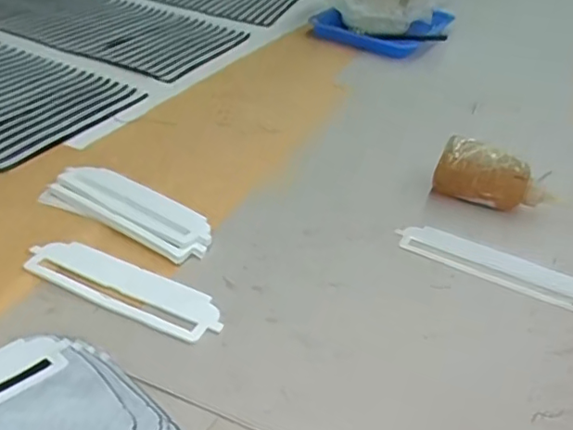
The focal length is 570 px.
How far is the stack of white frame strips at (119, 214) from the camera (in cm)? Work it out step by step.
Edges: (57, 176), (209, 245)
Physical size ~ 17.1 cm
Size in pixels = sqrt((209 - 57)**2 + (245 - 176)**2) = 167 px
Depth = focal length * physical size / size in pixels = 570 * 17.1 / 167 = 58.4 cm
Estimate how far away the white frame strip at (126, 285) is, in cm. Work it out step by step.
Edges: (30, 248), (221, 329)
Physical size ~ 18.2 cm
Size in pixels = sqrt((221 - 30)**2 + (329 - 248)**2) = 207 px
Depth = focal length * physical size / size in pixels = 570 * 18.2 / 207 = 50.1 cm
